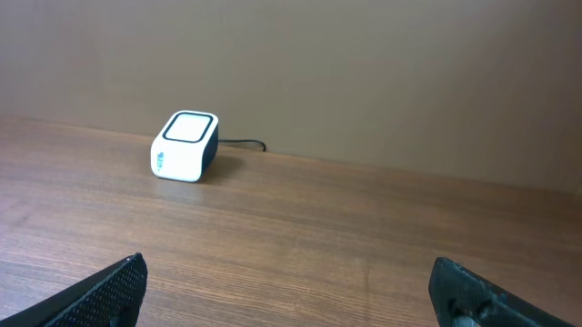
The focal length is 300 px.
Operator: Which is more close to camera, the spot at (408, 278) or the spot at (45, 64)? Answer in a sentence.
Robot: The spot at (408, 278) is closer to the camera.
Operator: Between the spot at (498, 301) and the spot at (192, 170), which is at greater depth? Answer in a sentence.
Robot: The spot at (192, 170) is deeper.
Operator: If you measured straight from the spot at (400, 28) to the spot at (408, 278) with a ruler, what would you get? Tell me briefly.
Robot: Close to 16.1 in.
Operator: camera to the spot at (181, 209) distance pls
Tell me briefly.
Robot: About 16.8 in from the camera.
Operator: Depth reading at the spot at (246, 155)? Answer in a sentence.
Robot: Its depth is about 24.2 in.
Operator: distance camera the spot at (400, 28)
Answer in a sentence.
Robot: Its depth is about 20.1 in.
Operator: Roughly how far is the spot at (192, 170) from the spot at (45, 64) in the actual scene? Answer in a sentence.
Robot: It comes to 17.6 in.
